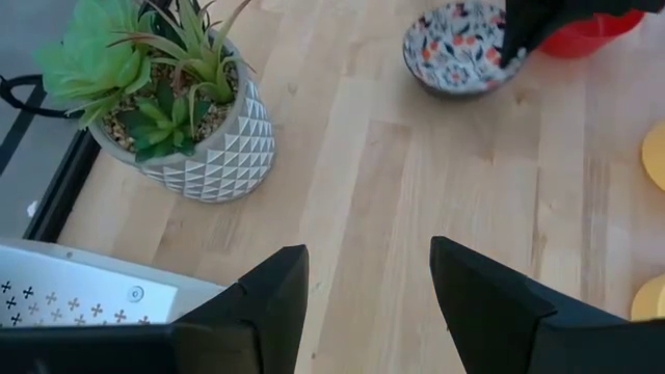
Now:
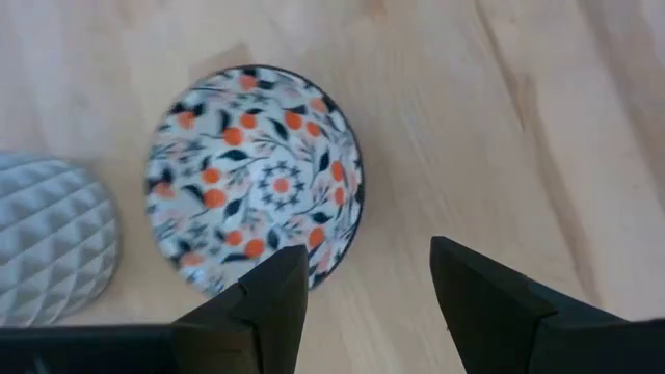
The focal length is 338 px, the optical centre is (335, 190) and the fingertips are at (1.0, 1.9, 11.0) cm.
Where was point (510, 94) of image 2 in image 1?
[533, 240]
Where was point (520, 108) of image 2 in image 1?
[534, 251]
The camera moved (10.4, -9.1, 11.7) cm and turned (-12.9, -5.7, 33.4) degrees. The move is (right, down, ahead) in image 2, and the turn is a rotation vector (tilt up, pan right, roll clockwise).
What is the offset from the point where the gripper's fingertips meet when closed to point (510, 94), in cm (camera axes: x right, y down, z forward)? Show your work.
Same point in image 1: (533, 240)
Lens distortion: small
Without the rotation = (533, 240) rotated by (12.9, 5.7, -33.4) degrees = (558, 29)
Shift in y = 29 - 94 = -65 px
Pixels from centre = 29 - 190 = -161 px
Depth = (focal length * move down - pixels from centre * move ahead) / shift = (338 * (-9.1) - (-161) * 11.7) / (-65) = (-3075.8 - (-1883.7)) / (-65) = -1192.1 / (-65) = 18.3 cm
Right of the camera = (x - centre x) * depth / focal length = (510 - 335) * 18.3 / 338 = 9.5 cm
Down from the camera = (y - centre y) * depth / focal length = (94 - 190) * 18.3 / 338 = -5.2 cm
Offset = (right, down, depth) - fingertips = (9.5, -5.2, 18.3) - (1.0, 1.9, 11.0) = (8.5, -7.1, 7.3) cm
Would the fingertips close on that exact spot? no
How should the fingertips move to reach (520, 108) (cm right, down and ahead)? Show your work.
Same point in image 1: (534, 251)
Lens distortion: small
Without the rotation = (534, 251) rotated by (12.9, 5.7, -33.4) degrees = (565, 39)
Shift in y = 39 - 108 = -69 px
Pixels from centre = 39 - 190 = -151 px
Depth = (focal length * move down - pixels from centre * move ahead) / shift = (338 * (-9.1) - (-151) * 11.7) / (-69) = (-3075.8 - (-1766.7)) / (-69) = -1309.1 / (-69) = 19.0 cm
Right of the camera = (x - centre x) * depth / focal length = (520 - 335) * 19.0 / 338 = 10.4 cm
Down from the camera = (y - centre y) * depth / focal length = (108 - 190) * 19.0 / 338 = -4.6 cm
Offset = (right, down, depth) - fingertips = (10.4, -4.6, 19.0) - (1.0, 1.9, 11.0) = (9.4, -6.5, 8.0) cm
Would the fingertips close on that exact spot? no
